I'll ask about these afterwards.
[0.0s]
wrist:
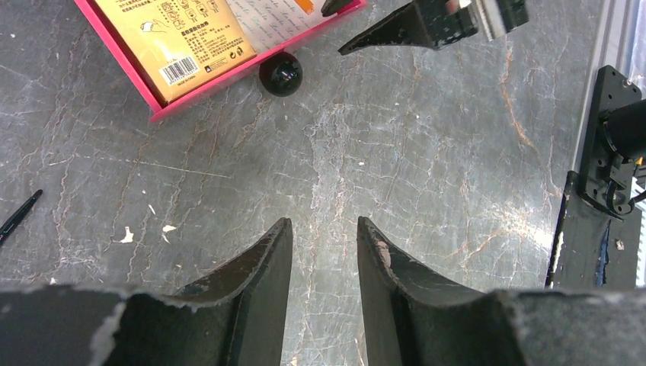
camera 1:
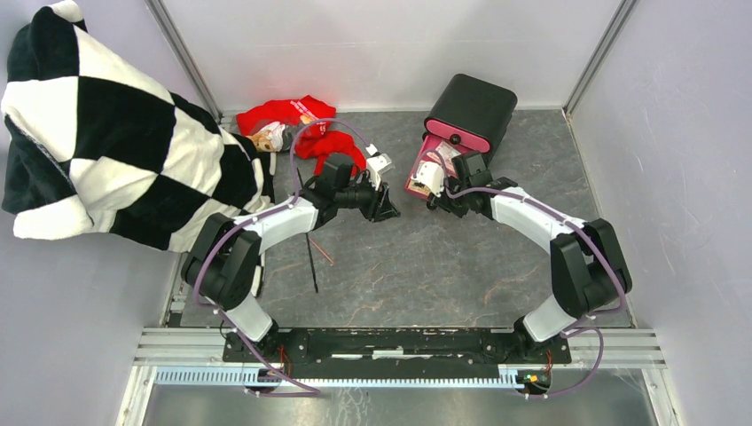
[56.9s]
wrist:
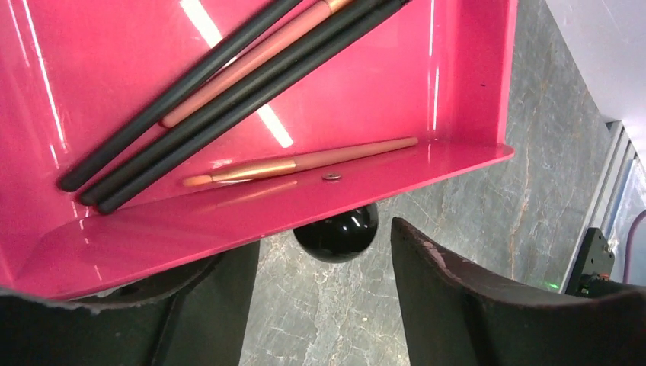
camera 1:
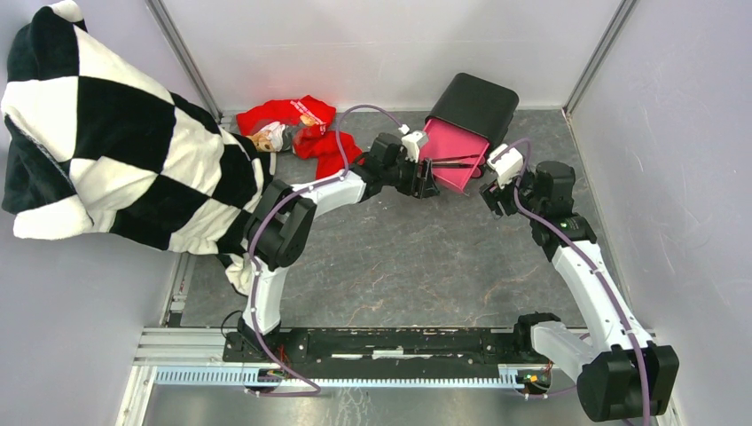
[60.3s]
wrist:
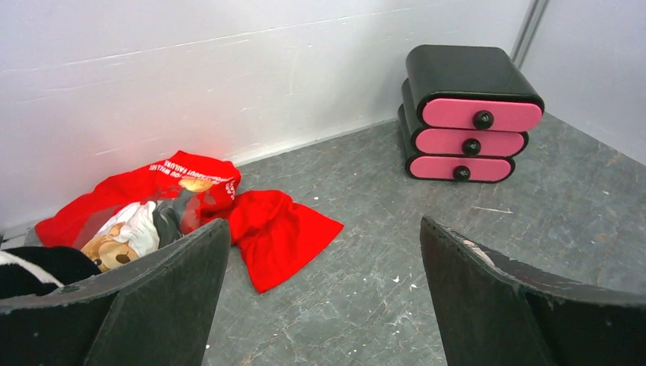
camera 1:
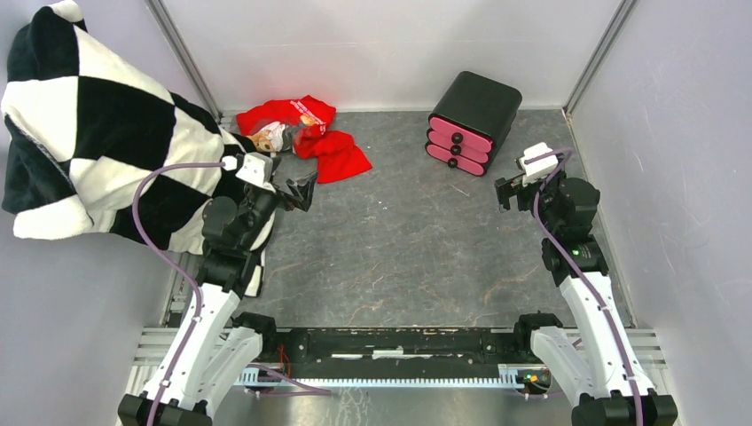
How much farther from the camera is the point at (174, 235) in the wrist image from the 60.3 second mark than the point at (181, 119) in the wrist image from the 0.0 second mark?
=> 21.1 cm
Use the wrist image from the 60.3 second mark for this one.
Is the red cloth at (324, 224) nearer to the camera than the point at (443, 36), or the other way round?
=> the red cloth at (324, 224)
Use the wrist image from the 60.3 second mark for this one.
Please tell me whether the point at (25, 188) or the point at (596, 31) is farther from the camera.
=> the point at (596, 31)
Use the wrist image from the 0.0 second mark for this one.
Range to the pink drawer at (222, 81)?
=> around 19.7 cm
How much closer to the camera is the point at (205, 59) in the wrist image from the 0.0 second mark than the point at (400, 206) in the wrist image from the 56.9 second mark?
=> 8.2 cm
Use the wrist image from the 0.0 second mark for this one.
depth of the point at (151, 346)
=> around 3.6 cm
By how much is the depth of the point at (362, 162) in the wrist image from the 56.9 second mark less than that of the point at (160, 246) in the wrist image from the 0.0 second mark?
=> 9.4 cm
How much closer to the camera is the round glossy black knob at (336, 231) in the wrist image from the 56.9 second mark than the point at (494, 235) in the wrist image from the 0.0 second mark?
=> 21.2 cm
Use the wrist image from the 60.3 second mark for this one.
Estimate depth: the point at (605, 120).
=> around 73.2 cm
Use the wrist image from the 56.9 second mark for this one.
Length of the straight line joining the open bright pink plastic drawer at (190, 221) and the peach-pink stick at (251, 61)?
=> around 5.2 cm
